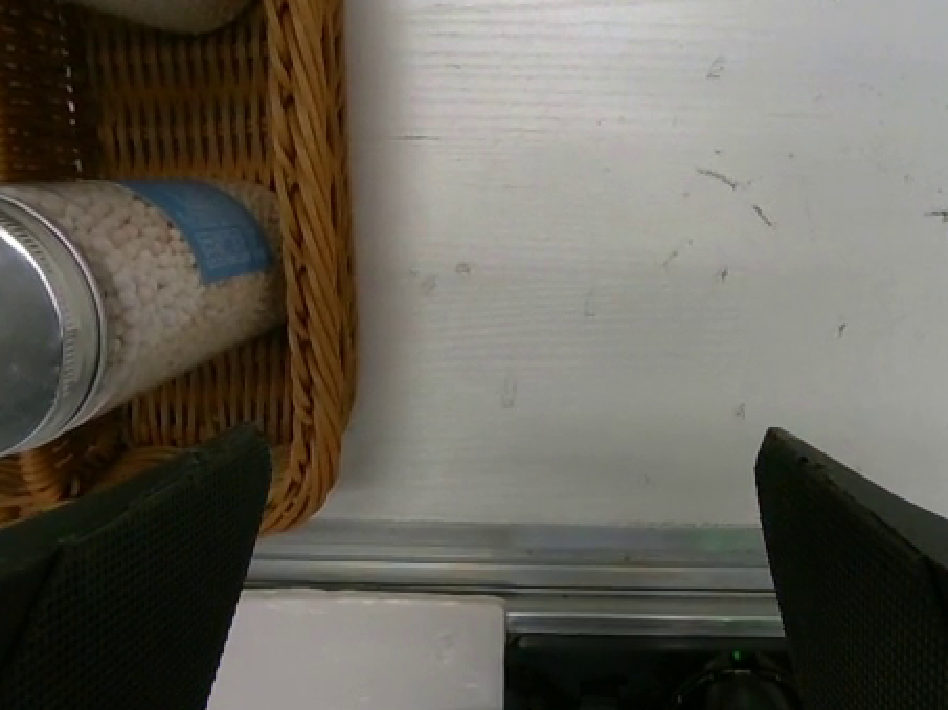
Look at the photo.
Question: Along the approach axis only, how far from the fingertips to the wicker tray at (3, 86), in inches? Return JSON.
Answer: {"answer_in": 5.6}

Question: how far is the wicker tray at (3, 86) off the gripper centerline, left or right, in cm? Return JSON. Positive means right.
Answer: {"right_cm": -16.5}

